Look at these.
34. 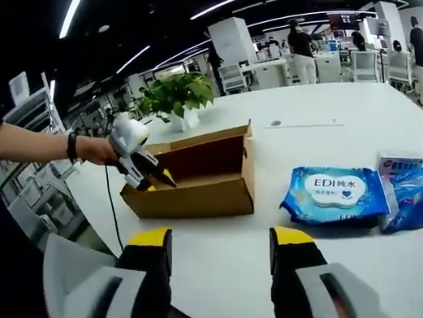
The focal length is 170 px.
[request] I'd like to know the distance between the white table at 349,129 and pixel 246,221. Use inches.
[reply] 16.1 inches
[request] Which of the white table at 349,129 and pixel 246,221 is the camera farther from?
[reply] the white table at 349,129
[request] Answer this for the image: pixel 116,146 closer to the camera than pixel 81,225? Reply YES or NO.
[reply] YES
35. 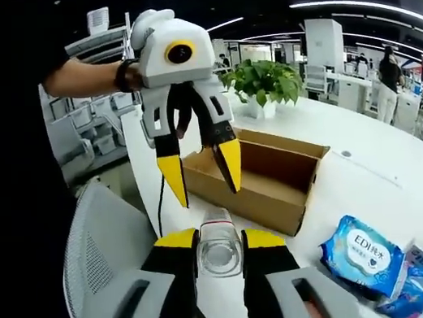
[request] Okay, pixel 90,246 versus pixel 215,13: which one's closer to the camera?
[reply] pixel 90,246
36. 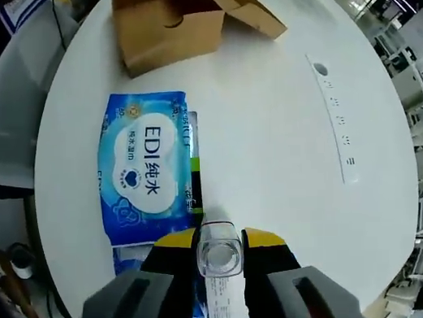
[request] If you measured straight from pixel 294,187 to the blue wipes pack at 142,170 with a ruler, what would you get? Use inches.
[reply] 8.1 inches
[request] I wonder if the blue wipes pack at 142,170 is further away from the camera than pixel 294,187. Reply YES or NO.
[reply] NO
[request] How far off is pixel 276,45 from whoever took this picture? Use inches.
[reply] 11.2 inches
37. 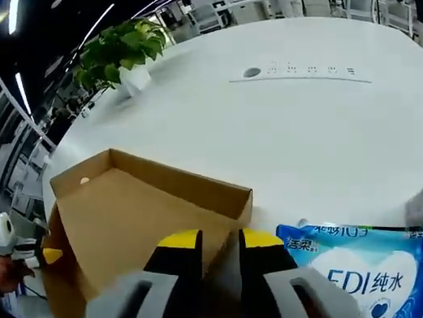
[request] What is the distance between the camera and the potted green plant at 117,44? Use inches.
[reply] 15.2 inches
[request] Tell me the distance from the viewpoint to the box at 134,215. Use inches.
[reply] 7.0 inches
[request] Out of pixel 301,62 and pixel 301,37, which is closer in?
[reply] pixel 301,62
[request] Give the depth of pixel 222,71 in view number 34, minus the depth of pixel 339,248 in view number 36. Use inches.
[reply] 114.1 inches
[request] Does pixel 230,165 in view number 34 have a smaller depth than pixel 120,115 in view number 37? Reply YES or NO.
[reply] YES
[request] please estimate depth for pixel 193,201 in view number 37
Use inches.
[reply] 7.0 inches
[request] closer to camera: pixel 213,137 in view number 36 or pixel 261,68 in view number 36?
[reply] pixel 213,137 in view number 36
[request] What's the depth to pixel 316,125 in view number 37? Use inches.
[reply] 7.6 inches
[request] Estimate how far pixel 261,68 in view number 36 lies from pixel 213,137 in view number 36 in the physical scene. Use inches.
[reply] 6.3 inches
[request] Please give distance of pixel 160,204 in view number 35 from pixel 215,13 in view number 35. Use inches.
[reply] 206.3 inches
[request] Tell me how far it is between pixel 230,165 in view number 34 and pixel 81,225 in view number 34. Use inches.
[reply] 102.4 inches
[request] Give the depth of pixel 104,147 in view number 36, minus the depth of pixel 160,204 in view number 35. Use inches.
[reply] -8.9 inches
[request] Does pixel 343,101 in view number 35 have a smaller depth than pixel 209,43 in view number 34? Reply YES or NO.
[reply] YES
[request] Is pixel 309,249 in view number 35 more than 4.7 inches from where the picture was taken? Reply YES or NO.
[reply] YES
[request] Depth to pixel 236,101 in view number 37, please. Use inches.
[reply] 11.4 inches
